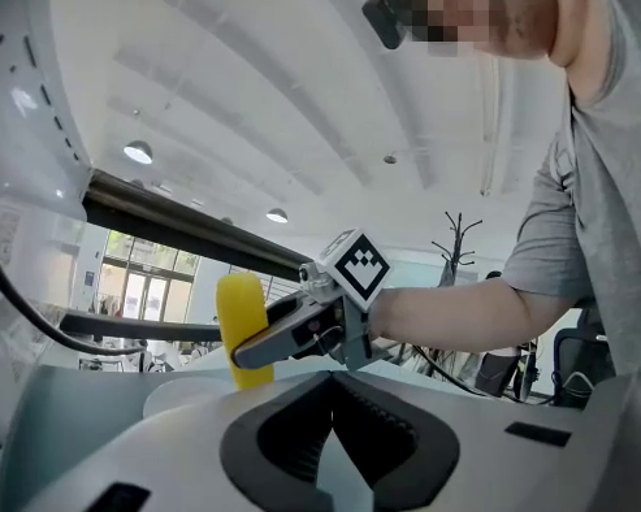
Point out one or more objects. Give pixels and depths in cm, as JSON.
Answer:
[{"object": "corn cob", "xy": [241, 329], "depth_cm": 17.4}]

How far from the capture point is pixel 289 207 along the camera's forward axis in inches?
251.29

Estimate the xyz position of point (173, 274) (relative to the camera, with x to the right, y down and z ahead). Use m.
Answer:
(-5.249, 0.570, 6.120)

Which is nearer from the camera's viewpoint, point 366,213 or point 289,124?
point 289,124

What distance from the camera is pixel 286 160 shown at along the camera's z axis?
4500mm

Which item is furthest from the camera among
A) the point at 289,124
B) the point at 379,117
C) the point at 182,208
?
the point at 289,124

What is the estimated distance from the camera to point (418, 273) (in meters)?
4.998

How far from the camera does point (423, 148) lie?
111.35 inches

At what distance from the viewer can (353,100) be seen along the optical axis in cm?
257.7

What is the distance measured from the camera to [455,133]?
234.6 cm

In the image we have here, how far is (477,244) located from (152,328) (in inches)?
174.05

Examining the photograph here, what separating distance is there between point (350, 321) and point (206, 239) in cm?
28.9

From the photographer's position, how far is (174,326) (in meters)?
0.313

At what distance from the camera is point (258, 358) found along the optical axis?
0.158 metres

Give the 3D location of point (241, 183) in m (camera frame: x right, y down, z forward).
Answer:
(-2.303, -2.129, 5.446)

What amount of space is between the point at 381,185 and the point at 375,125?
171.9cm

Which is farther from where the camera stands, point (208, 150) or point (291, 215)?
point (291, 215)

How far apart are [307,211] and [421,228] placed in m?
3.312
